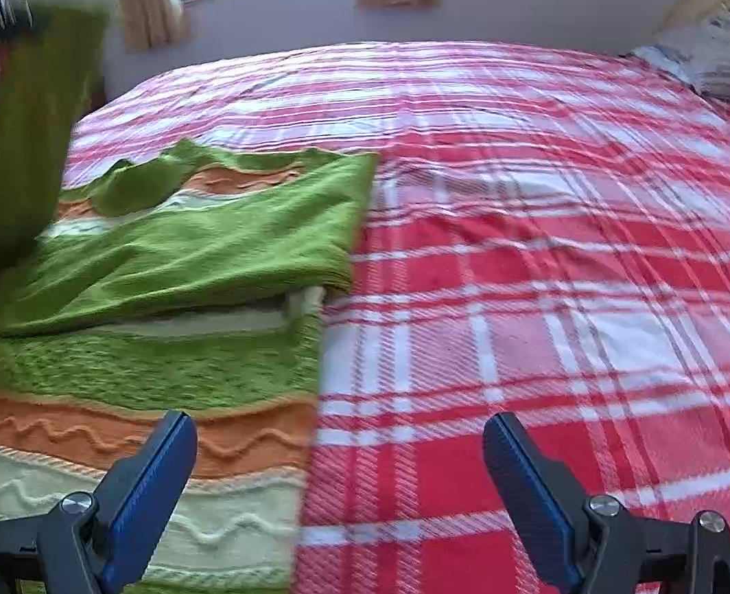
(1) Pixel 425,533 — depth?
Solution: 12.3cm.
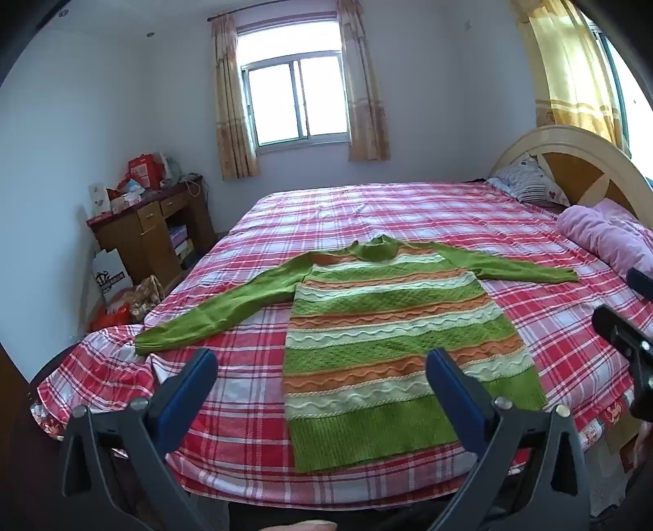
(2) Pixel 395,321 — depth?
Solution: 42.9cm.
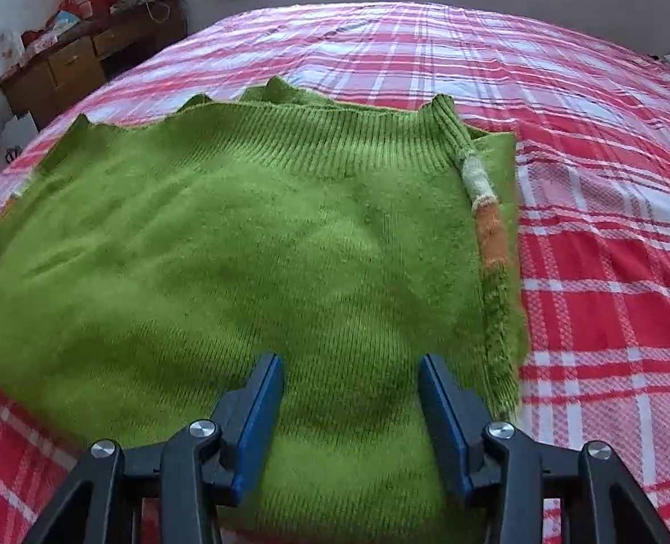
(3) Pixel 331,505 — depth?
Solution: 8.4cm.
